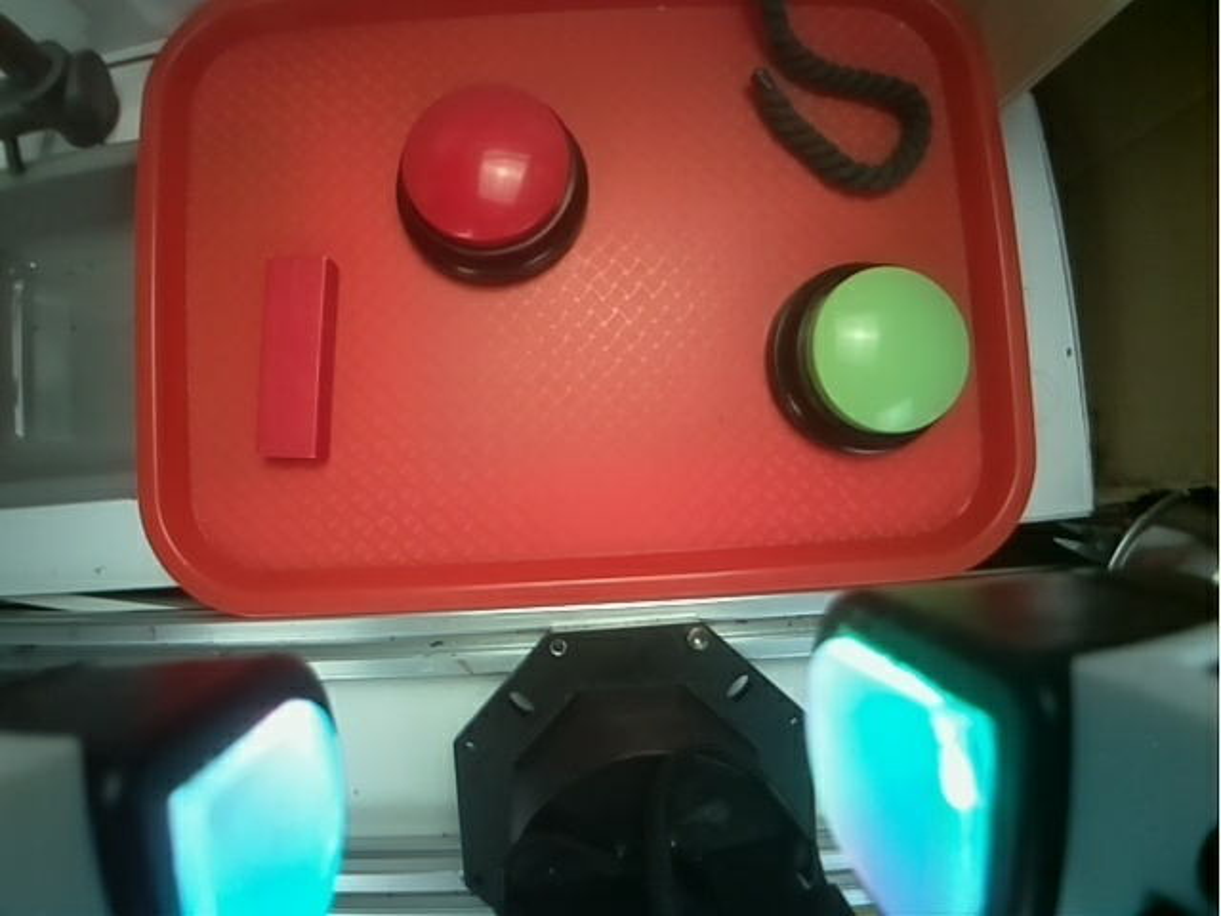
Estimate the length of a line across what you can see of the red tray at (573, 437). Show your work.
Actual size ≈ 40.8 cm
Opposite edges: (138, 308), (1021, 308)
Size in pixels = 1021 - 138 = 883 px
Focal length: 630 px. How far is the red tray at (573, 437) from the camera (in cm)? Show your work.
Distance from the camera = focal length · actual size / size in pixels = 630 · 40.8 / 883 = 29.1 cm
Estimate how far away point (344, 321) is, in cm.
29.0
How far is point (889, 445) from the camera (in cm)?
27.4
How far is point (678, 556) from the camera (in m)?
0.287
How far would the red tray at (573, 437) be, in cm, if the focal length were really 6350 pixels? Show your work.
Distance from the camera = focal length · actual size / size in pixels = 6350 · 40.8 / 883 = 293.4 cm
